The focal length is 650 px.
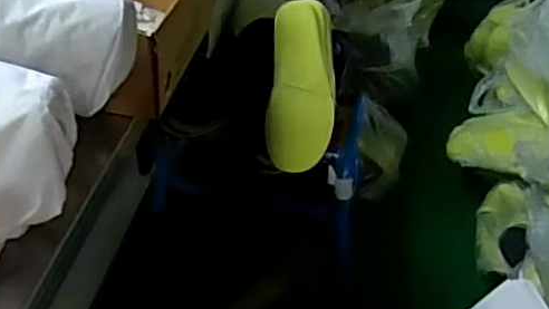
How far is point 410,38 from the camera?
1.78 metres

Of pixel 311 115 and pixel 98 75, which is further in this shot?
pixel 311 115

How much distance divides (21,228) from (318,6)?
69.9cm

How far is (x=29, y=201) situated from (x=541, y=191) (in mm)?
1096

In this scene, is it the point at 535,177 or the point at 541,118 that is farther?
the point at 541,118

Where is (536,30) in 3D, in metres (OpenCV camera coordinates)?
(0.634, -0.300, 1.570)

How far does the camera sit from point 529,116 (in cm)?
159.0

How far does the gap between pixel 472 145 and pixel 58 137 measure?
1297 mm

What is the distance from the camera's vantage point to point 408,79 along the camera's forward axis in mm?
1846

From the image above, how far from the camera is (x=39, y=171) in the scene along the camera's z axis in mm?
432

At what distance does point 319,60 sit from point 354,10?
92.3cm

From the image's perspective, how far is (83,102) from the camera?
50.0 cm

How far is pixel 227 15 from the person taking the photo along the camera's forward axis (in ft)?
5.65

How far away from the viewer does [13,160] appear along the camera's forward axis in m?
0.42

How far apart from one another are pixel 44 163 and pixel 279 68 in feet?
2.02

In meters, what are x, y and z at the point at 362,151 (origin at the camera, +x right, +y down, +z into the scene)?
(0.210, -0.008, 1.555)

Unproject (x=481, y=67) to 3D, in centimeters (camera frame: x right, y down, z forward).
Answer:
(60.7, -25.5, 190.0)

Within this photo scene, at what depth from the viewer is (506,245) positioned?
1.35 m

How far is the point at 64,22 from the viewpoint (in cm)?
47.2

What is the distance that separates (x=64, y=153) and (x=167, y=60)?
0.22m

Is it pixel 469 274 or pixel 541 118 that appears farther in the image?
pixel 541 118

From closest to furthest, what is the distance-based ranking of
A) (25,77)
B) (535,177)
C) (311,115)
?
1. (25,77)
2. (311,115)
3. (535,177)

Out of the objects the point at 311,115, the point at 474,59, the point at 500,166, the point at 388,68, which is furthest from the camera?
the point at 474,59
